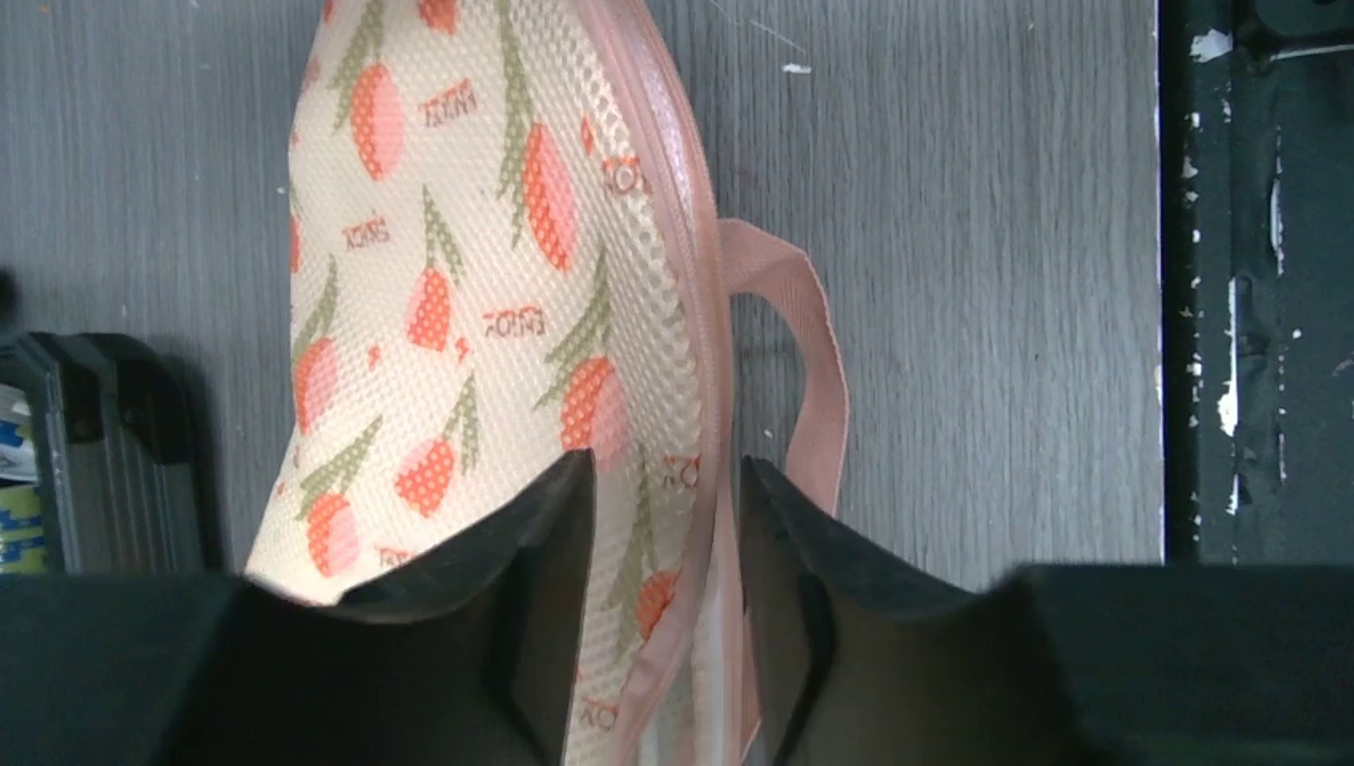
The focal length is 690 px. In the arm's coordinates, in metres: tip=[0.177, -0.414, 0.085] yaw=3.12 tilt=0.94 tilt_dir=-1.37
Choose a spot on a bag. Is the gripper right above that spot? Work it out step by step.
Bag: pixel (519, 264)
Where the gripper would land: (665, 469)
Offset right in the image ≈ -0.030 m
Offset up in the image ≈ 0.045 m
Image right, in the arm's axes = (cos(yaw), sin(yaw)) = (cos(3.12), sin(3.12)) = (-1.000, 0.022)
Image up, in the arm's axes = (-sin(yaw), cos(yaw)) = (-0.022, -1.000)
Move = offset right · image right + offset up · image up = -0.030 · (-1.000, 0.022) + 0.045 · (-0.022, -1.000) = (0.029, -0.046) m
Target = tip + move = (0.177, -0.414) + (0.029, -0.046) = (0.206, -0.460) m
Distance to move = √(0.029² + (-0.046)²) = 0.054 m
Lined up (within 0.02 m)? 0.054 ≥ 0.02, so no
